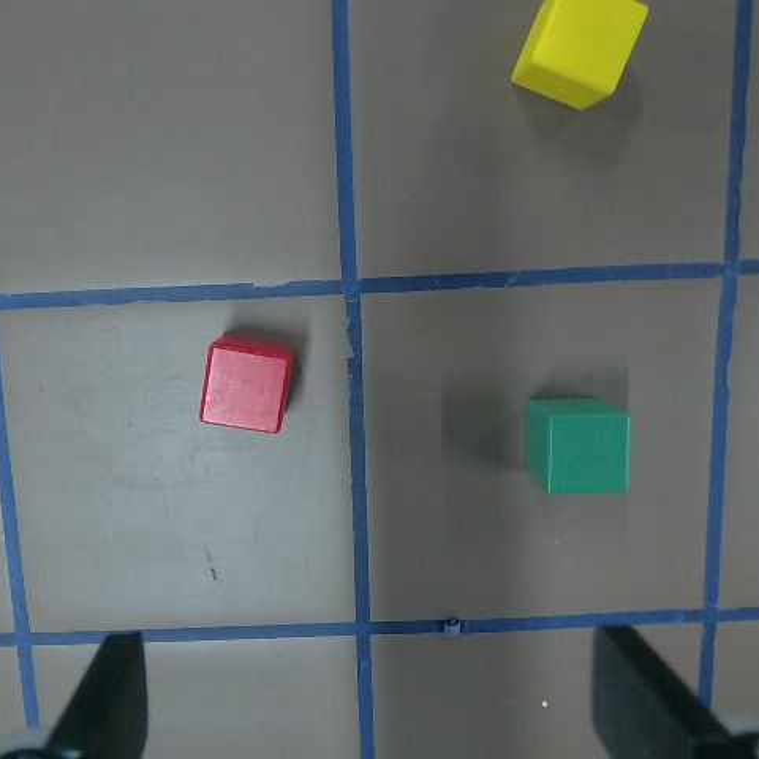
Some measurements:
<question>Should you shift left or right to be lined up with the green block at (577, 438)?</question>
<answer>right</answer>
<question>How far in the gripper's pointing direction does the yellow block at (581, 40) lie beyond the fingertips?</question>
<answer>0.262m</answer>
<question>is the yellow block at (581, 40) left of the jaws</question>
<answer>nope</answer>
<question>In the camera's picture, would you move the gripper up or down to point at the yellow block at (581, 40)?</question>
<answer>up</answer>
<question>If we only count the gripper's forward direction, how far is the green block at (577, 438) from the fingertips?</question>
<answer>0.273m</answer>
